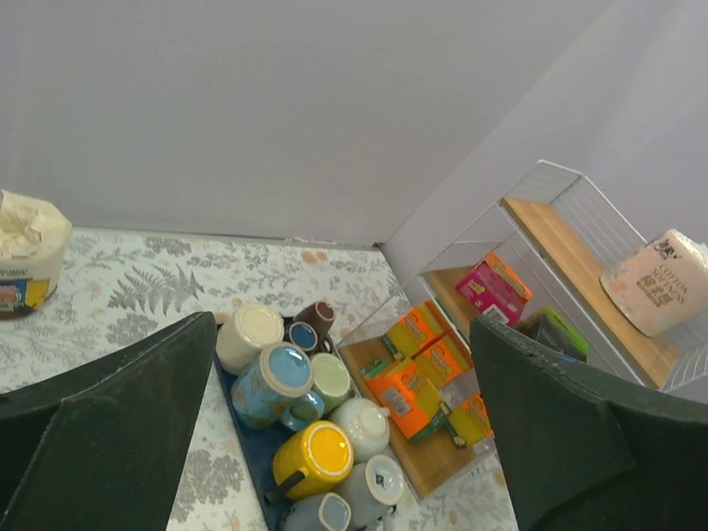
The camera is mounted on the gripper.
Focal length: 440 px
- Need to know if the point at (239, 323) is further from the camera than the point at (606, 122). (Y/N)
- N
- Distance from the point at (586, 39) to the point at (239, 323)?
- ~82.1cm
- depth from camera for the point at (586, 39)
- ~81.3cm
